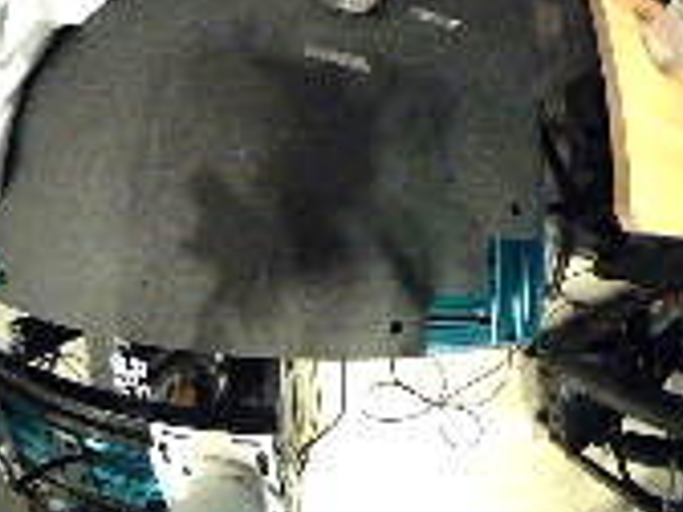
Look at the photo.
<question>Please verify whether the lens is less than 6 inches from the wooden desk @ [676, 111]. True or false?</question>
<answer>False.</answer>
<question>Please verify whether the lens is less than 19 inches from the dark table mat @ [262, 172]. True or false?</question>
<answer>True.</answer>
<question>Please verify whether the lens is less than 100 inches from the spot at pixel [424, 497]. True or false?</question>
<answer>True.</answer>
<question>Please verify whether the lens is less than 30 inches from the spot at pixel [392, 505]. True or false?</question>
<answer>False.</answer>
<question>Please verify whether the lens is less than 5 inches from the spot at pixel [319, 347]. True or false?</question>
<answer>False.</answer>
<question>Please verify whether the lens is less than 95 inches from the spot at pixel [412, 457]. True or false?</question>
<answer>True.</answer>
